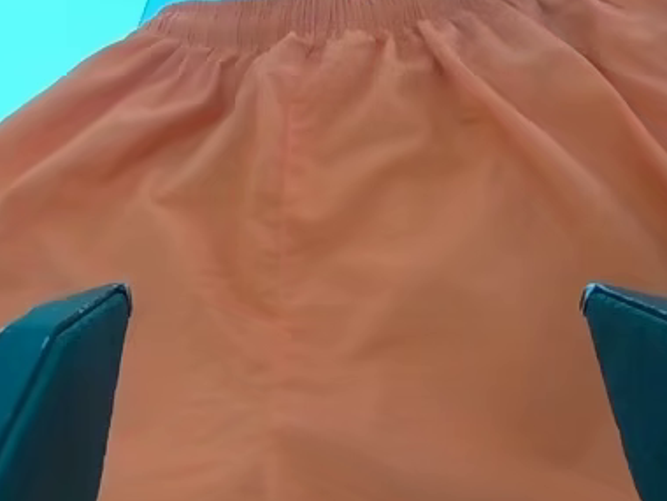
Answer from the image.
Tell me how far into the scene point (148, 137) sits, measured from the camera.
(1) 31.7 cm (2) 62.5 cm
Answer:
1
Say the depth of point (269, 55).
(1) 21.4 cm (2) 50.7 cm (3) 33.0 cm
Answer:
3
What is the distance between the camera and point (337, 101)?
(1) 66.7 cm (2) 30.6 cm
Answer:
2
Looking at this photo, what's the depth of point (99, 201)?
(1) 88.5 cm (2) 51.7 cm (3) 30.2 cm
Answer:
3
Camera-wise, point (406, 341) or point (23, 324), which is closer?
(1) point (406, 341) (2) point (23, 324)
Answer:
2
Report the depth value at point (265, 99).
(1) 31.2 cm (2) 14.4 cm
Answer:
1
